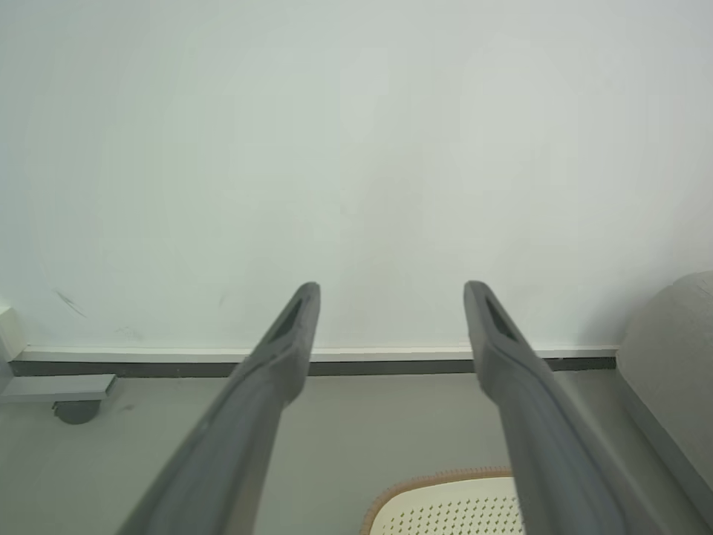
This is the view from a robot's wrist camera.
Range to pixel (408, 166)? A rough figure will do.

56 cm from the camera.

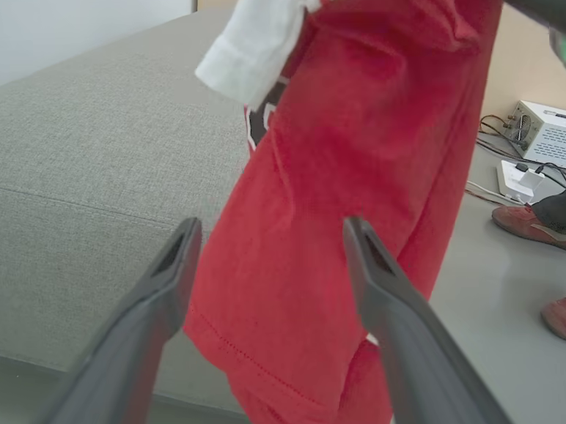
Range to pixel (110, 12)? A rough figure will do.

74 cm from the camera.

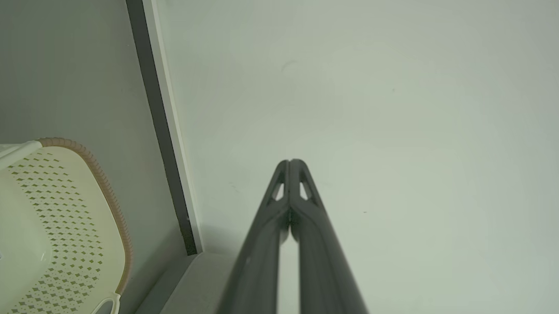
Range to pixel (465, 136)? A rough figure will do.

31 cm from the camera.

